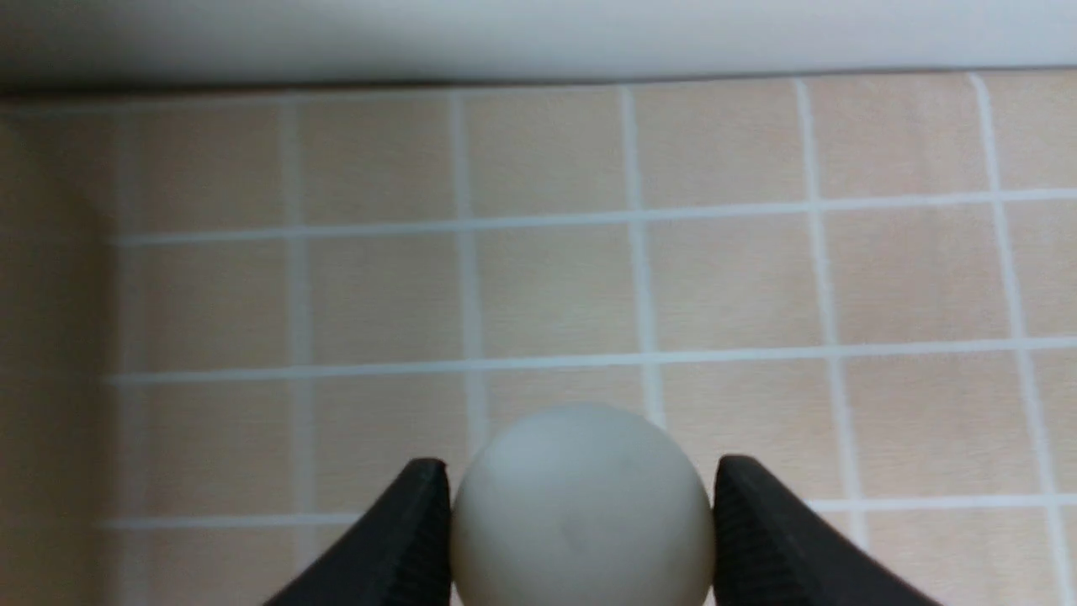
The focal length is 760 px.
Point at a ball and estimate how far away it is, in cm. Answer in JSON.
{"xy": [581, 507], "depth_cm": 10.0}
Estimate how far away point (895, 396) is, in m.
0.195
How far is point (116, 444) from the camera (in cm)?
20.6
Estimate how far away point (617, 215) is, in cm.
20.7
